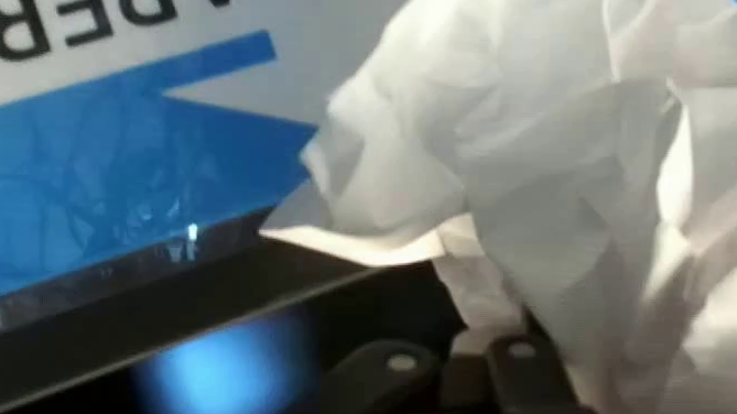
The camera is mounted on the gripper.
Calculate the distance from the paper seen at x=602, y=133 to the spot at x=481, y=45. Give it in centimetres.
Looks like 3.0 centimetres.

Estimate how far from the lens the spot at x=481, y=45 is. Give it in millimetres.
The spot at x=481, y=45 sits about 149 millimetres away.

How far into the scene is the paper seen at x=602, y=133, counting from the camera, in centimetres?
The camera is 13.3 centimetres from the paper seen at x=602, y=133.

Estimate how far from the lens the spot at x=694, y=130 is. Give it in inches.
I'd estimate 5.0 inches.

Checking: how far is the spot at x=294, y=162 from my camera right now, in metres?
0.185 metres, roughly.

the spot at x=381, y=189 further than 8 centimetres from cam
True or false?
true

